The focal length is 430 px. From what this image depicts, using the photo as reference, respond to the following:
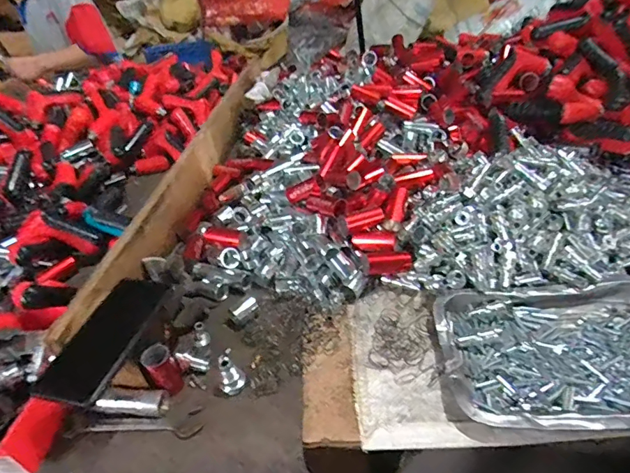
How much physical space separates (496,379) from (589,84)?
59.6 centimetres

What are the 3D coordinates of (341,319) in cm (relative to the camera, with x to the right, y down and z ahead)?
(3.4, 10.8, 57.0)

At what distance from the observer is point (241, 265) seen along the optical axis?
649 mm

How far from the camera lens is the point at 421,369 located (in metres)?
0.496

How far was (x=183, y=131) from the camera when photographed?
3.331 feet

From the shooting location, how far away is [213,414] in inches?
18.57

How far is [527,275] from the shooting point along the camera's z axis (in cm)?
55.7

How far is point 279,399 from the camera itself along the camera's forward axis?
486mm

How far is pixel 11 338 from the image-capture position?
1.723 ft

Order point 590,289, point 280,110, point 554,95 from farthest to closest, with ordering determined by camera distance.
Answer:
point 280,110
point 554,95
point 590,289

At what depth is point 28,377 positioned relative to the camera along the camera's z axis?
501 mm

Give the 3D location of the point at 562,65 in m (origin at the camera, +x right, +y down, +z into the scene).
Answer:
(0.474, -0.327, 0.846)

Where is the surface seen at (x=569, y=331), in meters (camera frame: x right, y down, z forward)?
(0.296, 0.111, 0.512)

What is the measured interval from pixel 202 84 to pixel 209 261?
628 millimetres

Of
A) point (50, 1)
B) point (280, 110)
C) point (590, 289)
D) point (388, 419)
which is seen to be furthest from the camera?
point (50, 1)

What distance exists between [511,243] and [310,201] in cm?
28.9

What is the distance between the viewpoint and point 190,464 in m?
0.463

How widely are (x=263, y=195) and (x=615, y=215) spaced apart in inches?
21.16

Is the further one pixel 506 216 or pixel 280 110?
pixel 280 110

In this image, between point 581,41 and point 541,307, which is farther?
point 581,41

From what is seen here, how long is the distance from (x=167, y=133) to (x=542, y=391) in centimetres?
85.3

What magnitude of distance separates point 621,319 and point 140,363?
1.817 feet

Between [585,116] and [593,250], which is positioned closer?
[593,250]
